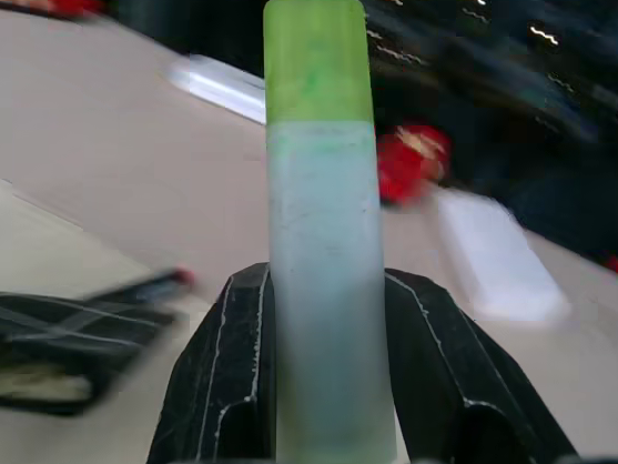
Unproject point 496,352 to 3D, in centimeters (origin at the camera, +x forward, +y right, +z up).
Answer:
(6.6, 2.8, -1.8)

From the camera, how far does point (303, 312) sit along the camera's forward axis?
0.284ft

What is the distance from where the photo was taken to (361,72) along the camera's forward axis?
0.096m

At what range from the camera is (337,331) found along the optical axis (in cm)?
8.6

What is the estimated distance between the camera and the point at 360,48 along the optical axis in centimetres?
9.7

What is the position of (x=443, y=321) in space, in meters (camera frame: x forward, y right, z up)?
(0.071, 0.021, -0.014)

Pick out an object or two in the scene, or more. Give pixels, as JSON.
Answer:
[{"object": "red marker", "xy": [149, 288]}]

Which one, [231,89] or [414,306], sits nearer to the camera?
[414,306]

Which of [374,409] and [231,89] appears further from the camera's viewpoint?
[231,89]

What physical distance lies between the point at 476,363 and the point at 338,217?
3.9 centimetres

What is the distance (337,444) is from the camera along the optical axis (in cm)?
8.3

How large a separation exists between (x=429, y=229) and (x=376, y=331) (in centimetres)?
45.5

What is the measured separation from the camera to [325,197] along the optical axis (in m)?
0.090

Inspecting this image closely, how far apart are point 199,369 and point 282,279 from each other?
30mm

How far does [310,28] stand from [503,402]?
0.265 feet

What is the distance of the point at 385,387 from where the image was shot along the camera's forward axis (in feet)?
0.284

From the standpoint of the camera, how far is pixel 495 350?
67 mm
